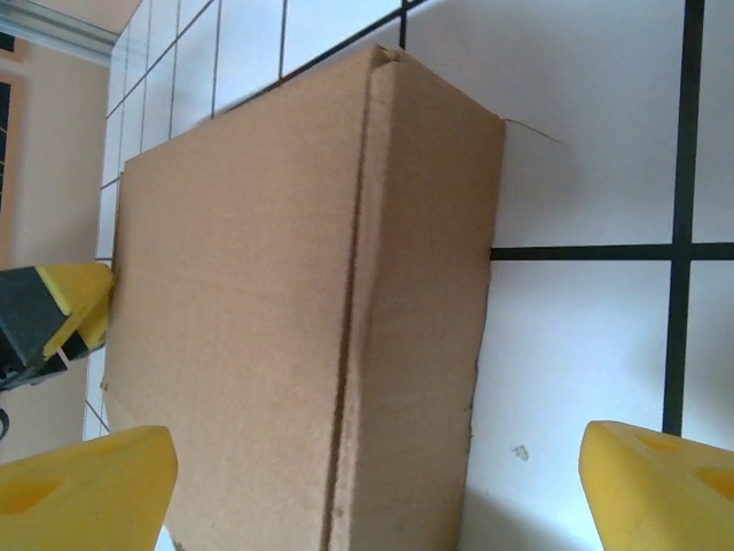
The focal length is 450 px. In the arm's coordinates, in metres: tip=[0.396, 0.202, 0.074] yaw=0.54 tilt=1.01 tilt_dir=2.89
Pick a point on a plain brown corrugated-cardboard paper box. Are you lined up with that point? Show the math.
Plain brown corrugated-cardboard paper box: at (304, 238)
Going straight down, the gripper lands at: (531, 420)
Gap right in the image ~ -0.034 m
Gap up in the image ~ 0.053 m
Image right, in the arm's axes = (cos(yaw), sin(yaw)) = (cos(0.54), sin(0.54)) = (0.858, 0.514)
Image up, in the arm's axes = (-sin(yaw), cos(yaw)) = (-0.514, 0.858)
Move = gap right * image right + gap up * image up = -0.034 * (0.858, 0.514) + 0.053 * (-0.514, 0.858) = (-0.056, 0.028) m
Goal = tip + move = (0.396, 0.202) + (-0.056, 0.028) = (0.340, 0.230) m
Length of the move = sqrt((-0.056)**2 + 0.028**2) = 0.063 m
Lined up (within 0.02 m)? 0.063 >= 0.02, so no
